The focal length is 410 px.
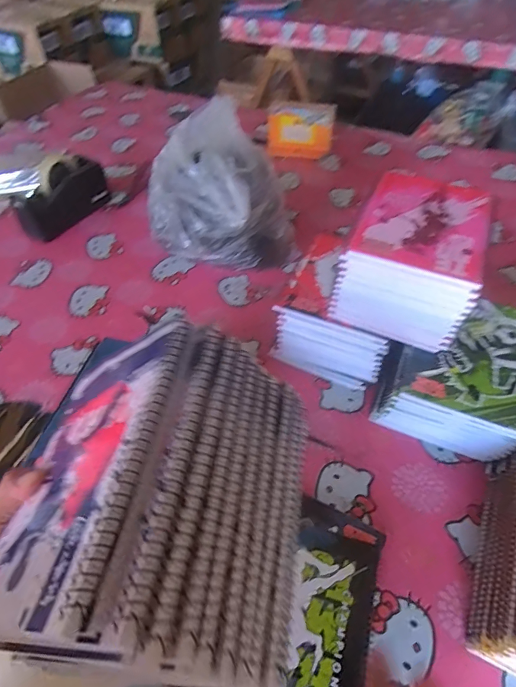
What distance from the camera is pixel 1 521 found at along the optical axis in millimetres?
302

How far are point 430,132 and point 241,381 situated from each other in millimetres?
2446

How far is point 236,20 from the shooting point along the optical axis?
2.183 metres

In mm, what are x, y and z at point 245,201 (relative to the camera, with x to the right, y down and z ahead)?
(-21, -240, 690)

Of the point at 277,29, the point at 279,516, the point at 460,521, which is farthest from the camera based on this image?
the point at 277,29

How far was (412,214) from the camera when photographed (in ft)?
1.727

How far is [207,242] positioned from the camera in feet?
2.379

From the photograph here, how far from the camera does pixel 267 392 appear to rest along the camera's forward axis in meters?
0.313

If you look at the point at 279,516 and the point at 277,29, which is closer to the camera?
the point at 279,516

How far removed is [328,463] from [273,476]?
298mm

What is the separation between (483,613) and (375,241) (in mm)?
417

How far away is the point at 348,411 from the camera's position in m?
0.607

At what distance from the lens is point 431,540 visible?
1.617ft

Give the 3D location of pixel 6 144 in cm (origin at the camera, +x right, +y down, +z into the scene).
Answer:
(-75.5, -59.9, 122.7)

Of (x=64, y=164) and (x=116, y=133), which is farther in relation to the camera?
(x=116, y=133)

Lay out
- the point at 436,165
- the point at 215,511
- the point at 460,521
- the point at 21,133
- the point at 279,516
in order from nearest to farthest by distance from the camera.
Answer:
the point at 215,511
the point at 279,516
the point at 460,521
the point at 436,165
the point at 21,133

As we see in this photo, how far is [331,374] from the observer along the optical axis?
63.5cm

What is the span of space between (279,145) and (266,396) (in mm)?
984

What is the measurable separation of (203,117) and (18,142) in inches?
28.61

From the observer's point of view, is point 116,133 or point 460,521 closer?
point 460,521

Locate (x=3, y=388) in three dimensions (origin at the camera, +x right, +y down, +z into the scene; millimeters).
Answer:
(-406, 71, 653)

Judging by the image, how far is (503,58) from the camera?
1798 mm

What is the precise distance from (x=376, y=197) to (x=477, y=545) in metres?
0.456
